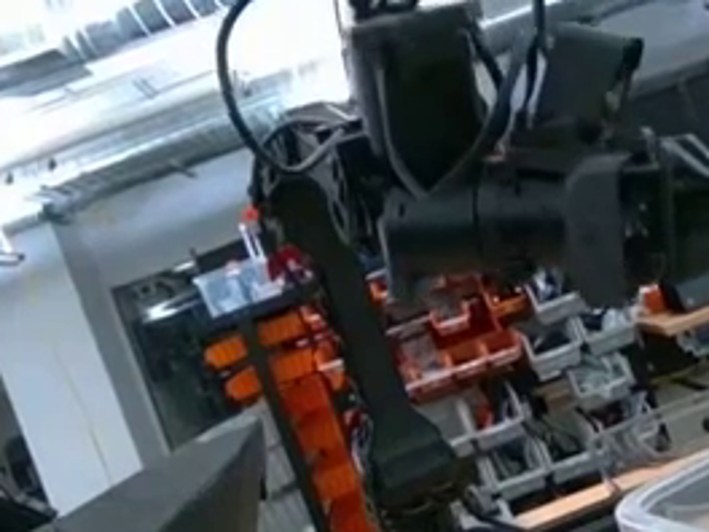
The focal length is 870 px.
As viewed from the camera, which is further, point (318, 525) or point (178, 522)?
point (318, 525)

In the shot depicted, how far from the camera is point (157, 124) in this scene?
511.5 cm

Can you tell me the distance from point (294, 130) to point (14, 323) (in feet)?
17.01

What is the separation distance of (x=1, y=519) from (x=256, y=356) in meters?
2.12

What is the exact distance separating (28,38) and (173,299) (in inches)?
74.32

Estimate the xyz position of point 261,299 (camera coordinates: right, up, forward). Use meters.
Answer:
(-0.302, -0.115, 2.896)

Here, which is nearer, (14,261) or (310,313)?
(310,313)

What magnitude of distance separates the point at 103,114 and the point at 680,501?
4865mm

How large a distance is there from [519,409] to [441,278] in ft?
6.58

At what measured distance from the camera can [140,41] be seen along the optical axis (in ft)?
14.00

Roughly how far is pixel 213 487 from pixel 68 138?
510.9cm

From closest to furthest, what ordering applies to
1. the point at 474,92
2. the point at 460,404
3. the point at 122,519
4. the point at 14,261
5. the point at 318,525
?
the point at 122,519, the point at 474,92, the point at 460,404, the point at 318,525, the point at 14,261

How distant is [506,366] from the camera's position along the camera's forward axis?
2.39 m

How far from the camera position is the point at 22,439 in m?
5.31

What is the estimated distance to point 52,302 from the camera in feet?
17.74

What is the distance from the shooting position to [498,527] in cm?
79.7

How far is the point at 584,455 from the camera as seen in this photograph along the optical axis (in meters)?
2.33

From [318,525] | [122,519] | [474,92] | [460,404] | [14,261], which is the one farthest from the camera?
[14,261]

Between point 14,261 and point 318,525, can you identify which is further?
point 14,261

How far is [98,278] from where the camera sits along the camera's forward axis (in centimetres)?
540.9

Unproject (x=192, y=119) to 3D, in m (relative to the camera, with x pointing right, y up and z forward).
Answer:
(-0.937, 0.848, 5.144)

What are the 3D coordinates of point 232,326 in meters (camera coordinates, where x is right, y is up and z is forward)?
(-0.407, -0.208, 2.947)

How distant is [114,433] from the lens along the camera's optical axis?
5302 millimetres
